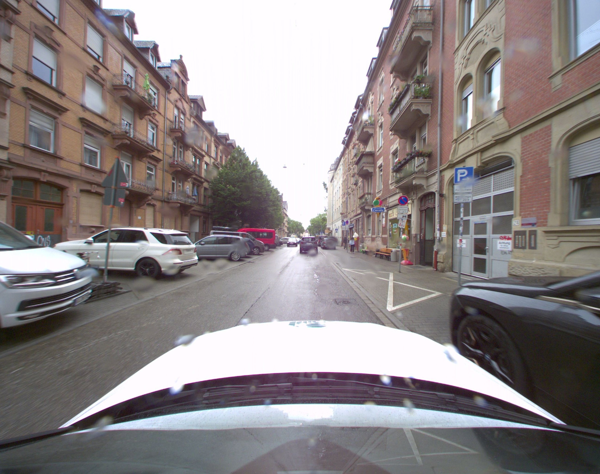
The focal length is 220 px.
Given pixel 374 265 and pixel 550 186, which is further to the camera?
pixel 374 265

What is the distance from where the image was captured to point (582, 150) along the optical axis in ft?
16.0

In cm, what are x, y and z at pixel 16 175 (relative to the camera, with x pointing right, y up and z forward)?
(-1396, 288, 1090)

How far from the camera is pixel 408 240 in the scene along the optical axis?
45.1 ft

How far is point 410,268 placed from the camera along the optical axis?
10.4m

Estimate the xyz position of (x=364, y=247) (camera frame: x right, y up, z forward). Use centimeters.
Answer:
(606, -122, 2277)

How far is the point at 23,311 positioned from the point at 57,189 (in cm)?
1468

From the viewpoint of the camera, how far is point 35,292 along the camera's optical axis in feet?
10.8

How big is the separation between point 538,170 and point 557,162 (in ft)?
1.30

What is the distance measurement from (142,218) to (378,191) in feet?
65.8

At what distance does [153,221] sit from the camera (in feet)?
68.3

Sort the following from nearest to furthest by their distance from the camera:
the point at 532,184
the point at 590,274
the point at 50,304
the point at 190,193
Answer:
1. the point at 590,274
2. the point at 50,304
3. the point at 532,184
4. the point at 190,193

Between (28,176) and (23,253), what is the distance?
41.6 feet

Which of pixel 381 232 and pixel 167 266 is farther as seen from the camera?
pixel 381 232

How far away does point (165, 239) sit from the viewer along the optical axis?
25.4 feet

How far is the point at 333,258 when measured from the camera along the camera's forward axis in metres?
15.7

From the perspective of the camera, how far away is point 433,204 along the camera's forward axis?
10539mm

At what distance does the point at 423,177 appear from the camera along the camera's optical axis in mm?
10947

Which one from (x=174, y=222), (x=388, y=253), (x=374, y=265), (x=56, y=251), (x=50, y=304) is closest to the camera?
(x=50, y=304)

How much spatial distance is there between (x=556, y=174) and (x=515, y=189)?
1021 millimetres

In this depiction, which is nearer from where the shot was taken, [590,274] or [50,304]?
[590,274]

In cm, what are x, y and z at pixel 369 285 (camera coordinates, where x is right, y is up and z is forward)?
(204, -153, 705)

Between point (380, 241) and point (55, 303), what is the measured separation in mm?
17439
